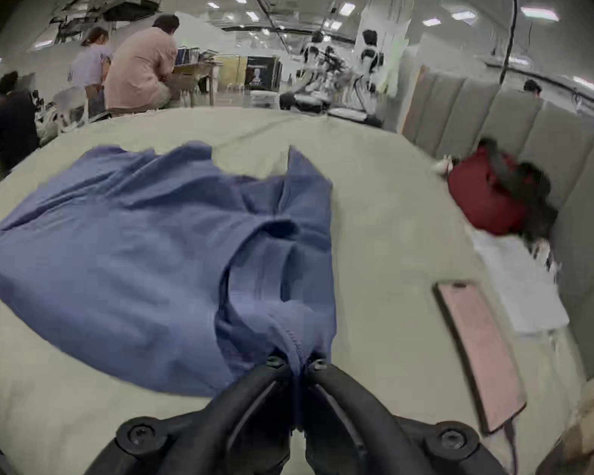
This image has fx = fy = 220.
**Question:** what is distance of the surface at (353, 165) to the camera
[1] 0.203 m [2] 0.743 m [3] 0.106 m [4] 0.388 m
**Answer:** [4] 0.388 m

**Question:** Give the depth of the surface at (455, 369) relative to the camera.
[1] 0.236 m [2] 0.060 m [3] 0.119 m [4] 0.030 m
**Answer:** [3] 0.119 m

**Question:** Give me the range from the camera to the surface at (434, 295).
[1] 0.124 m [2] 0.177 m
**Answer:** [2] 0.177 m

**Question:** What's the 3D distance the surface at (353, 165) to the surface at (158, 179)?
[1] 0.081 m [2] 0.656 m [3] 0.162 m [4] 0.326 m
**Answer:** [4] 0.326 m

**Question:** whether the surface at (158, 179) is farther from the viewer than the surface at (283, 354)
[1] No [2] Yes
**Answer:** [2] Yes

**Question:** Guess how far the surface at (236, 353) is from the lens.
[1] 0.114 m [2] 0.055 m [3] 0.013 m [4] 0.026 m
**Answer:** [1] 0.114 m

